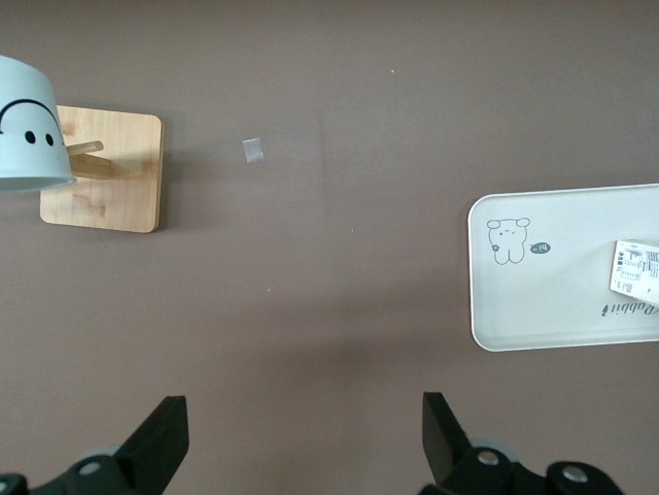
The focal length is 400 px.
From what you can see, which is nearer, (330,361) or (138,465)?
(138,465)

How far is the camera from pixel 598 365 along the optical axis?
1.853 feet

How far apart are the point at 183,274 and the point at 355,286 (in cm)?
24.2

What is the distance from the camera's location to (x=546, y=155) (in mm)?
541

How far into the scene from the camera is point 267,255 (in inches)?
21.93

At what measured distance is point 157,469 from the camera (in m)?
0.124

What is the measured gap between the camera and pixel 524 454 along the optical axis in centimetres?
57.7

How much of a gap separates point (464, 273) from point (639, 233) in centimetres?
24.7

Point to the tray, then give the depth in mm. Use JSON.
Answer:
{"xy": [556, 290], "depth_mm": 555}

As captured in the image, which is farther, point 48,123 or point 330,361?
point 330,361

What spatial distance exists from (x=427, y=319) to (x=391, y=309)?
0.173 ft

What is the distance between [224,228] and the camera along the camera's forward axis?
555mm

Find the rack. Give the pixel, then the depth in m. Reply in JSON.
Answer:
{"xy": [108, 170], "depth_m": 0.531}

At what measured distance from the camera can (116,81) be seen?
53.8 centimetres

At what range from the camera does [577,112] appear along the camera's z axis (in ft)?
1.757

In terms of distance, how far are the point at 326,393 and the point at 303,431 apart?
6.8 cm

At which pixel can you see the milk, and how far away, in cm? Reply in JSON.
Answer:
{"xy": [637, 270], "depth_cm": 50.8}

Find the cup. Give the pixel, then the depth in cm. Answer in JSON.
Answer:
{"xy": [26, 128], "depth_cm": 28.5}

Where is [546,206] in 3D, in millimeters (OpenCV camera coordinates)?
(293, -62, 545)

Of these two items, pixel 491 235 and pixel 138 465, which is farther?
pixel 491 235

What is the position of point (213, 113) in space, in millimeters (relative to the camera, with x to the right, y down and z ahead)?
(-162, -187, 541)
